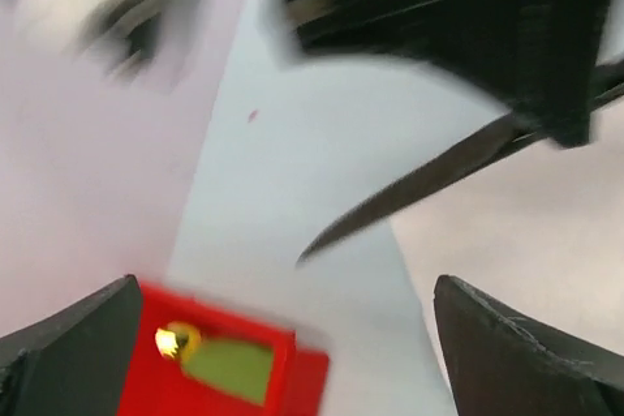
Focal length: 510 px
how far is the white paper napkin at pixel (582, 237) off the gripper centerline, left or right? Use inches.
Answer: 7.7 right
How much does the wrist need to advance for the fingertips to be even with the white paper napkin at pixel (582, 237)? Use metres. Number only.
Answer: 0.126
